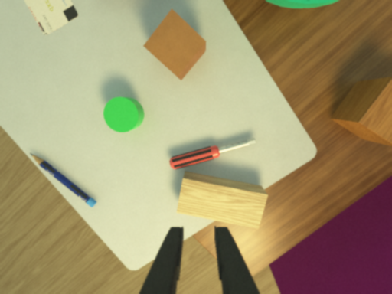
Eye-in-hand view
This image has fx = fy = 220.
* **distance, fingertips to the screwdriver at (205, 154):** 17 centimetres
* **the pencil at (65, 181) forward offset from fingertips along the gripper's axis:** 18 centimetres
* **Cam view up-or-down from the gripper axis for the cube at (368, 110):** up
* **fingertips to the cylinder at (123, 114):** left 9 centimetres, then up 6 centimetres, then forward 16 centimetres
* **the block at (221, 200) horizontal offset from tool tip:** right 3 centimetres
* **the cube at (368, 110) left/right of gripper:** right
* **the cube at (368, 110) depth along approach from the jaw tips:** 13 centimetres
